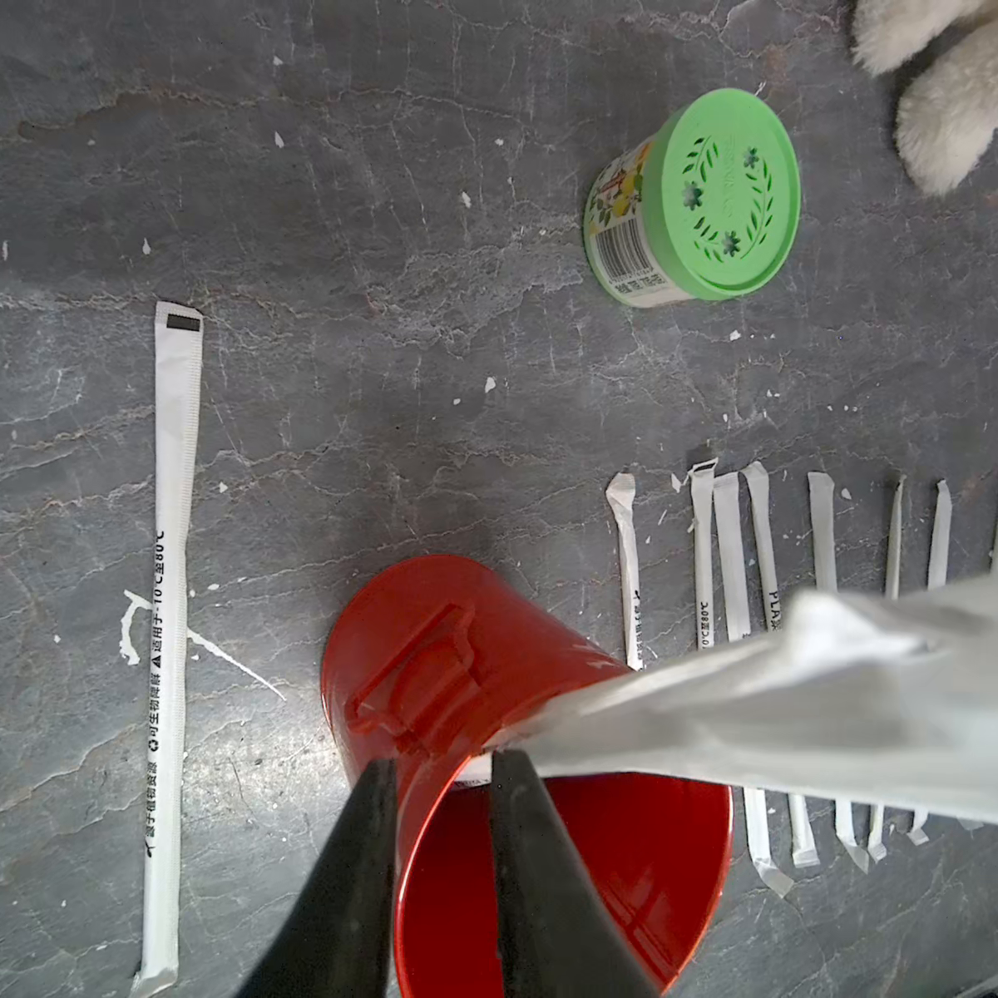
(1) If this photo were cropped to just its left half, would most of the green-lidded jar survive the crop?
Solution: No.
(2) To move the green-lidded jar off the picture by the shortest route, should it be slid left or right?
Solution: Right.
